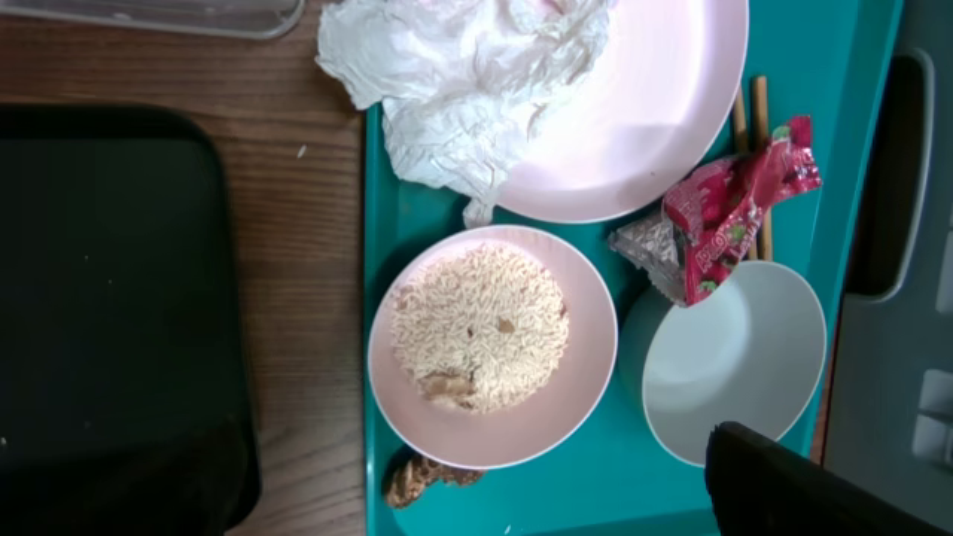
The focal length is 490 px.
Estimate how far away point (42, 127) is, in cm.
19.9
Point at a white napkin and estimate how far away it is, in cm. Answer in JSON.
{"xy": [471, 66], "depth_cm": 22.5}
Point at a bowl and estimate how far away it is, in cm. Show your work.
Pixel: (495, 439)
Edges: (401, 438), (583, 256)
Apparent span = sqrt((583 - 401)**2 + (438 - 256)**2) = 257 px
Actual span ~ 11.9 cm
Depth = focal length * actual span / apparent span = 490 * 11.9 / 257 = 22.7 cm
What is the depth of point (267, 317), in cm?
24.4
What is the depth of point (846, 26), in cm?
29.2
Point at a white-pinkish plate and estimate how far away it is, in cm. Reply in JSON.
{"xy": [623, 142], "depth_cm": 26.3}
